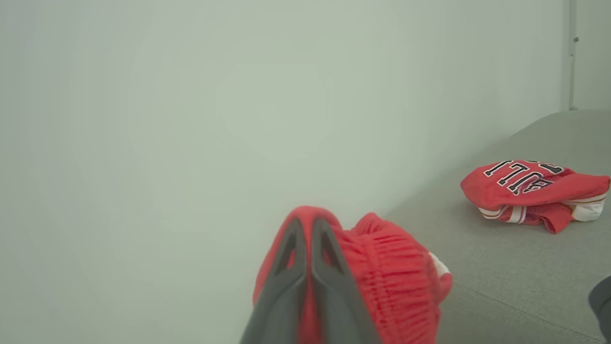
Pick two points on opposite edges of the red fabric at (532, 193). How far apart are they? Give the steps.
Real size: about 10.8 cm
Opposite edges: (526, 224), (539, 163)
Size in pixels = sqrt((539 - 526)^2 + (224 - 163)^2) = 62 px
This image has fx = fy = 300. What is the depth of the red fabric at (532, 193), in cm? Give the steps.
Depth = focal length * real size / size in pixels = 300 * 10.8 / 62 = 52.3 cm
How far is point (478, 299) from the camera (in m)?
0.44
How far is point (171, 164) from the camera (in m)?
0.55
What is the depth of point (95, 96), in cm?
45.8
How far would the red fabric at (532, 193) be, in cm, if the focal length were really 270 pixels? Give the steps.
Depth = focal length * real size / size in pixels = 270 * 10.8 / 62 = 47.0 cm
